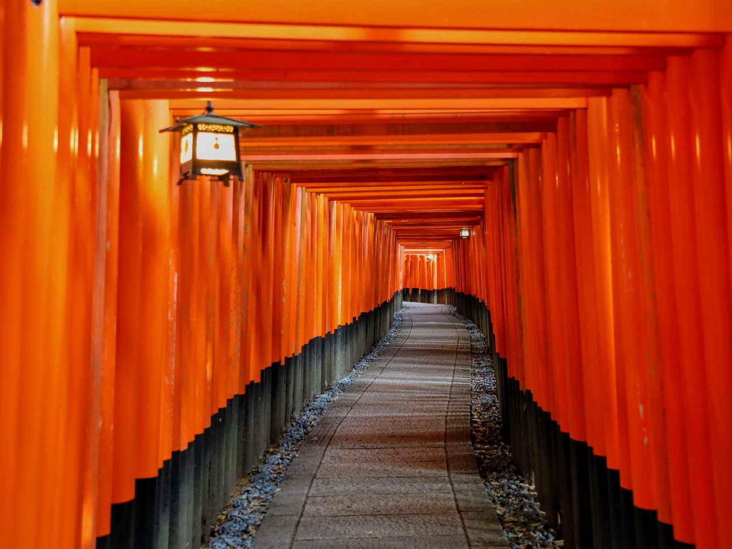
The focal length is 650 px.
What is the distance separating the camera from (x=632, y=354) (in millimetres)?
3201

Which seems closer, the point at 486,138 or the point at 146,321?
the point at 146,321

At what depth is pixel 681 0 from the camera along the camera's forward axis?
2597 millimetres

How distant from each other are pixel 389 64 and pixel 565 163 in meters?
1.87

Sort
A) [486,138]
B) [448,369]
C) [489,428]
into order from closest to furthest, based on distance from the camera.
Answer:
[486,138]
[489,428]
[448,369]

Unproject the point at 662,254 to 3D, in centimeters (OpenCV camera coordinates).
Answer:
(133, -9, 291)

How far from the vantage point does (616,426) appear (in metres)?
3.58

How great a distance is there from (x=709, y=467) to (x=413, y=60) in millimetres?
2131

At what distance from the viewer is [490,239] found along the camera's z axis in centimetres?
897

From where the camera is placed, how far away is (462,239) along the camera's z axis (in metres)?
22.7

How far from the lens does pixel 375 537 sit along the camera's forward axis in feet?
15.6

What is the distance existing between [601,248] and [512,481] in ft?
11.4

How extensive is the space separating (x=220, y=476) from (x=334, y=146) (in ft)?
9.61

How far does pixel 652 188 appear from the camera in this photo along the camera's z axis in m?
2.97

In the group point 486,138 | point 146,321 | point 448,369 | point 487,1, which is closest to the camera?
point 487,1

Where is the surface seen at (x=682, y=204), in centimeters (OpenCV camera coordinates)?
(135, -30, 277)

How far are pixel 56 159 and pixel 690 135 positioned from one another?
257cm

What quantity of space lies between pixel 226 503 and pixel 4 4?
14.9 ft

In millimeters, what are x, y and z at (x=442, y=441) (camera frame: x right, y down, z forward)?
(886, 1936, 7510)

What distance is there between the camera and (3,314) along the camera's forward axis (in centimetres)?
220

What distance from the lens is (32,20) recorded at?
2.29 m

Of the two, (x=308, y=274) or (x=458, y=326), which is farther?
(x=458, y=326)

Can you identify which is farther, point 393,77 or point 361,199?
point 361,199
